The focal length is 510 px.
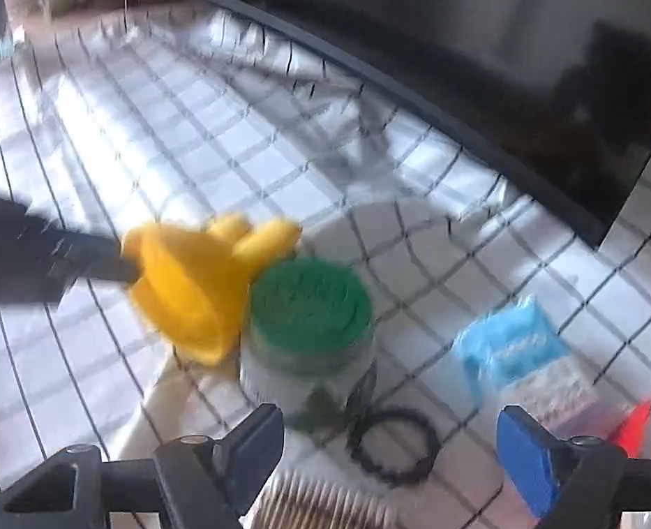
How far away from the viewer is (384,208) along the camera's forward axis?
38.2 cm

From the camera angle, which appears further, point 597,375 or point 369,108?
point 369,108

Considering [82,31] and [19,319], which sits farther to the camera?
[82,31]

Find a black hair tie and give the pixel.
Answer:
(396,446)

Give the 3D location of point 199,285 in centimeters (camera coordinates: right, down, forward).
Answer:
(-6.4, 1.0, 25.9)

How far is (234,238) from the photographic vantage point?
308 mm

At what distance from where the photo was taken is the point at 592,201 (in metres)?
0.302

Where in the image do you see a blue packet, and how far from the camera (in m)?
[522,359], 0.294 m

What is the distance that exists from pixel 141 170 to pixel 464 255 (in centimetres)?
27.6

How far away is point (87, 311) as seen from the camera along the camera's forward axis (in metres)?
0.348

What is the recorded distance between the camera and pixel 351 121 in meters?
0.487

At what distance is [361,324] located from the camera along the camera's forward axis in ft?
0.852

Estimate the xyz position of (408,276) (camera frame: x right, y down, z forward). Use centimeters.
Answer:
(6.2, 0.9, 38.9)

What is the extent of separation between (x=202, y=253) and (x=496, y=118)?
0.219 meters

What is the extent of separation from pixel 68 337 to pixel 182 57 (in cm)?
32.9

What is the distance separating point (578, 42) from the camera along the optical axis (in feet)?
0.898

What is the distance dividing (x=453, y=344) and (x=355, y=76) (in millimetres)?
248

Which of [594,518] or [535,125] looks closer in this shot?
[594,518]

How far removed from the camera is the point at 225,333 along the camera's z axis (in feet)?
0.894
